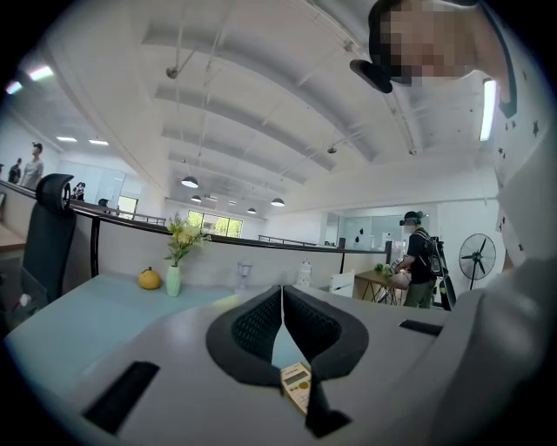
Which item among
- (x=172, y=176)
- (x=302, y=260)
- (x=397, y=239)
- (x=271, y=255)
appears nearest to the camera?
(x=271, y=255)

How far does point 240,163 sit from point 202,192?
2.382m

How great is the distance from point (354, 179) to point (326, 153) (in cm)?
122.2

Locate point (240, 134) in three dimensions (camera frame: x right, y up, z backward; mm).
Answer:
(-1106, 2490, -3272)

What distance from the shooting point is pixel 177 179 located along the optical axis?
4.720 meters

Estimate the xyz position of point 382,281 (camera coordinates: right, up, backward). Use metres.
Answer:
(1.024, -0.599, -1.042)

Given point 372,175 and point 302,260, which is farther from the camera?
point 372,175

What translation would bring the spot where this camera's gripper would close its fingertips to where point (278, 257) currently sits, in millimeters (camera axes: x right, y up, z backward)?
(-11, -174, -705)

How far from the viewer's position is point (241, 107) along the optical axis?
2407mm

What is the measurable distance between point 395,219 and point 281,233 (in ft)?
15.127

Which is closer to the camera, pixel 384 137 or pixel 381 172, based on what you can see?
pixel 384 137

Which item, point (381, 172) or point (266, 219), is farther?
point (266, 219)

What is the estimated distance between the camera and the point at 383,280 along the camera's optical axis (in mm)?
1103

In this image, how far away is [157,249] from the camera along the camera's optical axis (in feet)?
1.535

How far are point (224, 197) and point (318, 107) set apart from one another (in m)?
4.864

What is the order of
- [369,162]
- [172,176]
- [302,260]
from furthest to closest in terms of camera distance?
[172,176], [369,162], [302,260]

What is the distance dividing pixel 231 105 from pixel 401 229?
20.427ft

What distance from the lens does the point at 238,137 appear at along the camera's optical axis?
133.12 inches

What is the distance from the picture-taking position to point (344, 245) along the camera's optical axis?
3678 millimetres

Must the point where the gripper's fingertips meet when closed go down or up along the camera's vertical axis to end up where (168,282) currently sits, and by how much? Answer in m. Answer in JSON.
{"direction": "down", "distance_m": 0.184}

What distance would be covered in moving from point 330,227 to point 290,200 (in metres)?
2.177

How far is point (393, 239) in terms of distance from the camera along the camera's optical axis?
3742mm

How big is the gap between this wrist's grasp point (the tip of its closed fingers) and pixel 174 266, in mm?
544

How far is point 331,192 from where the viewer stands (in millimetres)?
4485

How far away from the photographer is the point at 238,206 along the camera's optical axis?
580.6cm

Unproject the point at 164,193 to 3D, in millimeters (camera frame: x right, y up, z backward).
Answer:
(-4866, 1187, -4486)

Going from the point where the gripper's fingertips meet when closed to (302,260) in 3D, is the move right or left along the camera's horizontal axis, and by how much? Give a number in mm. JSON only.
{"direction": "right", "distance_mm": 158}
